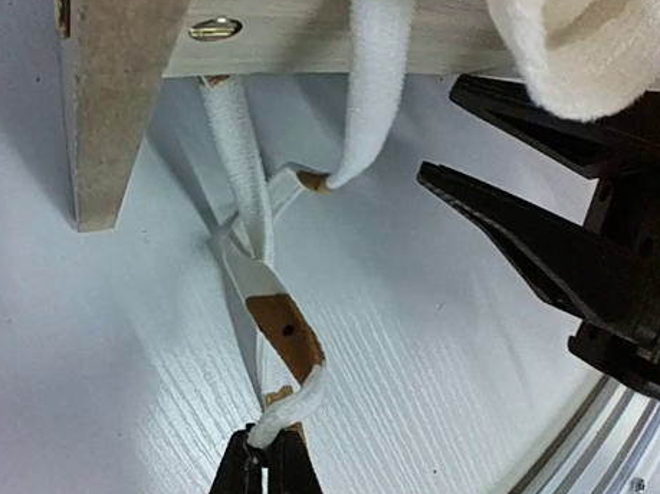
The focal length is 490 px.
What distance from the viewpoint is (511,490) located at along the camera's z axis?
223 millimetres

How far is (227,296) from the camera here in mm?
173

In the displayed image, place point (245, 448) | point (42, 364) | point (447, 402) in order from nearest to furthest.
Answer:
1. point (245, 448)
2. point (42, 364)
3. point (447, 402)

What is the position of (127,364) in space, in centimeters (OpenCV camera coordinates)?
(-6.7, 4.1, 15.3)

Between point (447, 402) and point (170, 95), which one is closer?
point (170, 95)

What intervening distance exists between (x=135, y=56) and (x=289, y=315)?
2.80 inches

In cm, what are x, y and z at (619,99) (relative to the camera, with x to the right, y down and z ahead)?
(5.7, -2.7, 8.1)

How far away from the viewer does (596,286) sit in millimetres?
129

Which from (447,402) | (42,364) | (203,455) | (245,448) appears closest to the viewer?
(245,448)

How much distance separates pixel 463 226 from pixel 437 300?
4.1 cm

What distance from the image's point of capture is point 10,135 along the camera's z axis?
0.14 meters

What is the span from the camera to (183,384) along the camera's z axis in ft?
0.53

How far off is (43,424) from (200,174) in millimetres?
106

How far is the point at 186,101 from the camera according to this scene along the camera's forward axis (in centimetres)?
17.8

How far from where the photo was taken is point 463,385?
0.713 feet

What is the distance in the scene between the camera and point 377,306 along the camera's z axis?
20.2 centimetres

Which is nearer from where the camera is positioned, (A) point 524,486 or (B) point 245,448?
(B) point 245,448

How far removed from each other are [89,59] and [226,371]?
0.13m

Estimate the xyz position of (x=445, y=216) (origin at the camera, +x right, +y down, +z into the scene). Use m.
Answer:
(0.055, -0.014, 0.228)

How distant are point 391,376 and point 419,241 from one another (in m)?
0.06

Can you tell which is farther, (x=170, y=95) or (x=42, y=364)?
(x=170, y=95)

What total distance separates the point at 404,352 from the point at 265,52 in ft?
0.49

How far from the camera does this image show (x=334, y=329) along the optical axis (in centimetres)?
19.1
